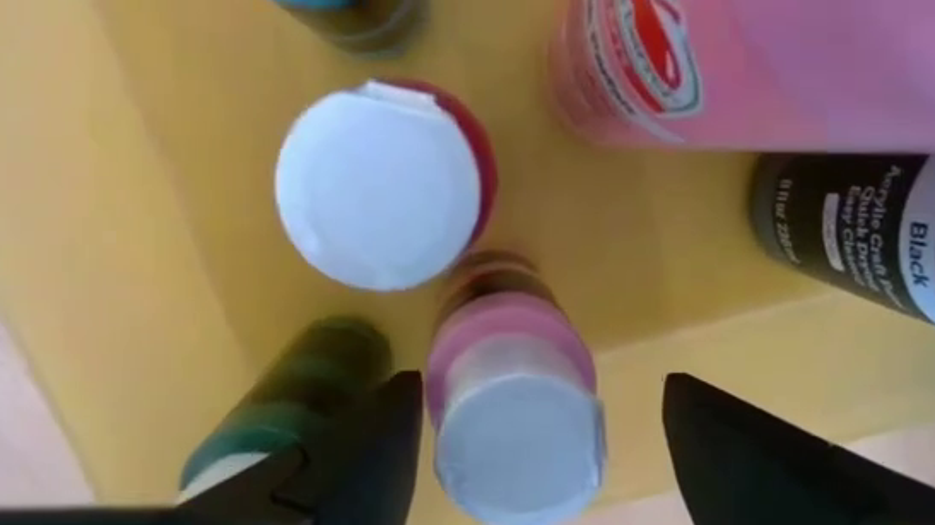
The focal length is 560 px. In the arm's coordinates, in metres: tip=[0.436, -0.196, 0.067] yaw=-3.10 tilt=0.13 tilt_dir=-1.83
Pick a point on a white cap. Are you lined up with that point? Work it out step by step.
White cap: at (380, 183)
Where the gripper would land: (550, 395)
Gap right in the image ≈ -0.027 m
Gap up in the image ≈ 0.042 m
Image right, in the arm's axes = (cos(yaw), sin(yaw)) = (cos(-3.10), sin(-3.10)) = (-0.999, -0.042)
Image up, in the arm's axes = (-sin(yaw), cos(yaw)) = (0.042, -0.999)
Move = gap right * image right + gap up * image up = -0.027 * (-0.999, -0.042) + 0.042 * (0.042, -0.999) = (0.029, -0.041) m
Goal = tip + move = (0.436, -0.196) + (0.029, -0.041) = (0.465, -0.237) m
Length of the move = sqrt(0.029^2 + (-0.041)^2) = 0.050 m
Lined up (within 0.02 m)? 0.050 >= 0.02, so no
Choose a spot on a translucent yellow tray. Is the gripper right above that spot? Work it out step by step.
Translucent yellow tray: at (159, 255)
Where the gripper would land: (550, 395)
Gap right in the image ≈ -0.114 m
Gap up in the image ≈ 0.017 m
Image right, in the arm's axes = (cos(yaw), sin(yaw)) = (cos(-3.10), sin(-3.10)) = (-0.999, -0.042)
Image up, in the arm's axes = (-sin(yaw), cos(yaw)) = (0.042, -0.999)
Move = gap right * image right + gap up * image up = -0.114 * (-0.999, -0.042) + 0.017 * (0.042, -0.999) = (0.115, -0.012) m
Goal = tip + move = (0.436, -0.196) + (0.115, -0.012) = (0.551, -0.208) m
Length of the move = sqrt(0.115^2 + (-0.012)^2) = 0.116 m
Lined up (within 0.02 m)? 0.116 >= 0.02, so no
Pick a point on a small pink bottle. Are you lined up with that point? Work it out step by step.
Small pink bottle: at (517, 424)
Where the gripper would land: (550, 395)
Gap right in the image ≈ -0.009 m
Gap up in the image ≈ 0.007 m (measured in the arm's xy plane; from this camera angle, the point appears below the landing spot)
Image right, in the arm's axes = (cos(yaw), sin(yaw)) = (cos(-3.10), sin(-3.10)) = (-0.999, -0.042)
Image up, in the arm's axes = (-sin(yaw), cos(yaw)) = (0.042, -0.999)
Move = gap right * image right + gap up * image up = -0.009 * (-0.999, -0.042) + 0.007 * (0.042, -0.999) = (0.009, -0.007) m
Goal = tip + move = (0.436, -0.196) + (0.009, -0.007) = (0.445, -0.203) m
Length of the move = sqrt(0.009^2 + (-0.007)^2) = 0.011 m
Lined up (within 0.02 m)? 0.011 < 0.02, so yes
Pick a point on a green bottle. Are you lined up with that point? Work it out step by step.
Green bottle: at (286, 409)
Where the gripper would land: (550, 395)
Gap right in the image ≈ -0.055 m
Gap up in the image ≈ -0.007 m
Image right, in the arm's axes = (cos(yaw), sin(yaw)) = (cos(-3.10), sin(-3.10)) = (-0.999, -0.042)
Image up, in the arm's axes = (-sin(yaw), cos(yaw)) = (0.042, -0.999)
Move = gap right * image right + gap up * image up = -0.055 * (-0.999, -0.042) + (-0.007) * (0.042, -0.999) = (0.055, 0.009) m
Goal = tip + move = (0.436, -0.196) + (0.055, 0.009) = (0.491, -0.187) m
Length of the move = sqrt(0.055^2 + 0.009^2) = 0.056 m
Lined up (within 0.02 m)? 0.056 >= 0.02, so no
